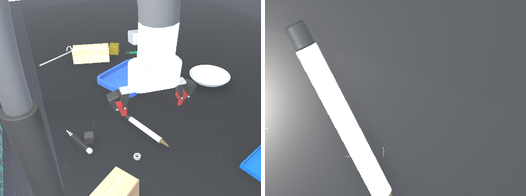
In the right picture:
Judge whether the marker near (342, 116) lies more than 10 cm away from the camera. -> Yep.
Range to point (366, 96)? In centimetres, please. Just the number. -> 18.6
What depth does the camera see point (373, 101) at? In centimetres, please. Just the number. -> 18.7
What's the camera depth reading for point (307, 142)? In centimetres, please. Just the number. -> 19.3
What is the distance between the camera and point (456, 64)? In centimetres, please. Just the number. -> 18.3
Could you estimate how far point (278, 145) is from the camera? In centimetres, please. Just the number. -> 19.3
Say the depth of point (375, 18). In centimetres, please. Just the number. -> 17.4
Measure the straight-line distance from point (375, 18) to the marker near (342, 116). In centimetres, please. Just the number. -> 5.6
